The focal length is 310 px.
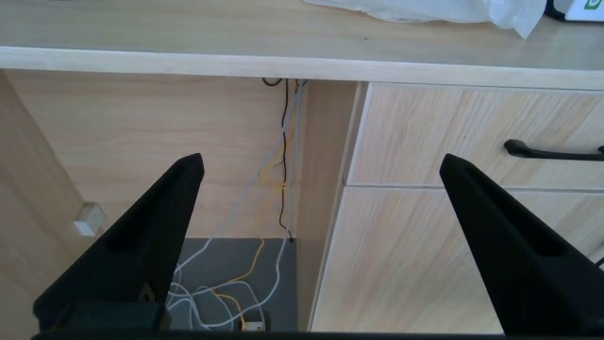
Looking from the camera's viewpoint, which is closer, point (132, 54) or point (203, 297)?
point (132, 54)

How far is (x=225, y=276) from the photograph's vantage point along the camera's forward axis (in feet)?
3.757

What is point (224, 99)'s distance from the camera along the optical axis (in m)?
0.832

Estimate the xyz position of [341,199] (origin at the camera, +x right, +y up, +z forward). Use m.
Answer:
(0.044, -0.030, 0.357)

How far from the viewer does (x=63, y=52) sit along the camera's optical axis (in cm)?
22.2

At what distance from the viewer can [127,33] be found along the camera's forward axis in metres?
0.258

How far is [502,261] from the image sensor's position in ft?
0.309

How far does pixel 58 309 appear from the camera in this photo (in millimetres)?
64

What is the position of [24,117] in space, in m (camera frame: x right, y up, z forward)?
(-0.742, 0.149, 0.816)

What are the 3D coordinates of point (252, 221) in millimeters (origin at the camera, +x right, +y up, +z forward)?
(-194, -183, 1195)

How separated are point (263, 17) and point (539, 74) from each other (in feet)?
0.857

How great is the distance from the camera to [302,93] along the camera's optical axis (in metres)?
0.804

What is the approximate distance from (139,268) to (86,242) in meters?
1.271

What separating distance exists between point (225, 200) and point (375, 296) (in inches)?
27.60

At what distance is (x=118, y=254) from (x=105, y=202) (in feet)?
3.979

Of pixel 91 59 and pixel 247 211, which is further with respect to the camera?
pixel 247 211

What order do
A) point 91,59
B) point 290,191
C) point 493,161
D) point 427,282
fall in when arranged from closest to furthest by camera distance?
point 91,59 < point 493,161 < point 427,282 < point 290,191

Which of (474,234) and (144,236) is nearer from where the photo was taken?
(144,236)

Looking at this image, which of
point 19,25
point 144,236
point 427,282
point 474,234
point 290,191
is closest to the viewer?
point 144,236

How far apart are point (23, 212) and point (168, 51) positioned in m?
0.915

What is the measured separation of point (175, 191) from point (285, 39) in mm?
210

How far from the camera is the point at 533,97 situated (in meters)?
0.269

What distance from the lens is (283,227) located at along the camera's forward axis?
119.3cm
